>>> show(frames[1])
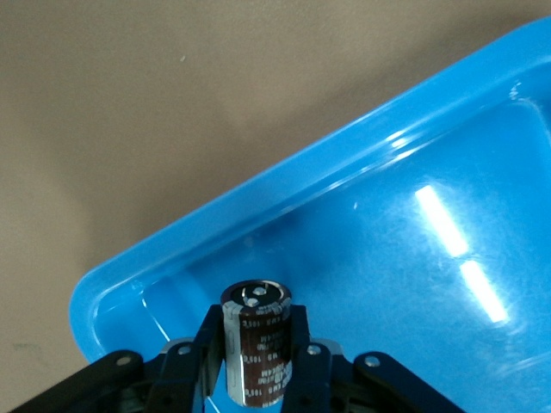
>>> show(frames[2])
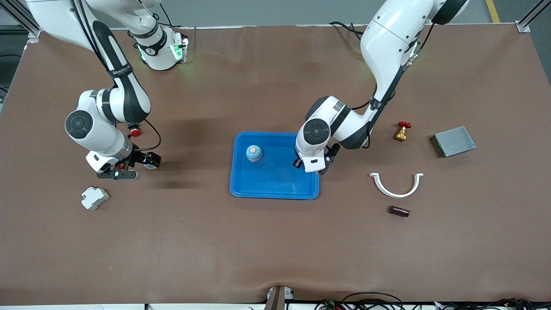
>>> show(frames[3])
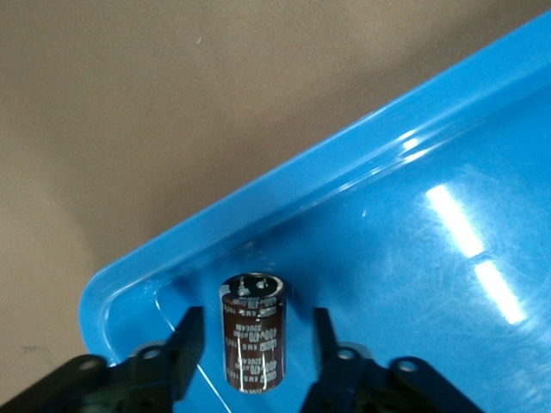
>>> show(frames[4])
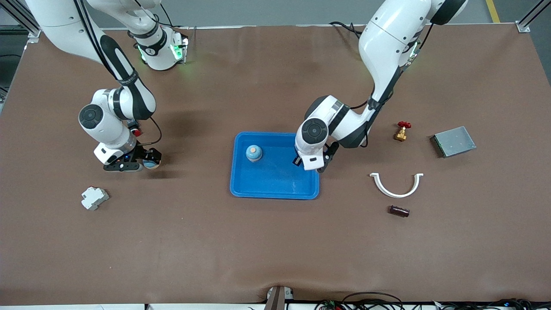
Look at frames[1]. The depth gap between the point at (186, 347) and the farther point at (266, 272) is 2 inches.
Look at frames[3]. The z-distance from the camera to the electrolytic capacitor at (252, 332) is 5 inches.
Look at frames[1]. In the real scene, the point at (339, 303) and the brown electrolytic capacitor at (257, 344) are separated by 2 inches, point to point.
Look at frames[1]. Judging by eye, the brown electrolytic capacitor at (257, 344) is 5 inches from the camera.
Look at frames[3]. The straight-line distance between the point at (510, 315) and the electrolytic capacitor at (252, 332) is 5 inches.
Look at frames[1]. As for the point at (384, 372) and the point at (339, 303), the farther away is the point at (339, 303).
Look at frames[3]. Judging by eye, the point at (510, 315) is 6 inches from the camera.
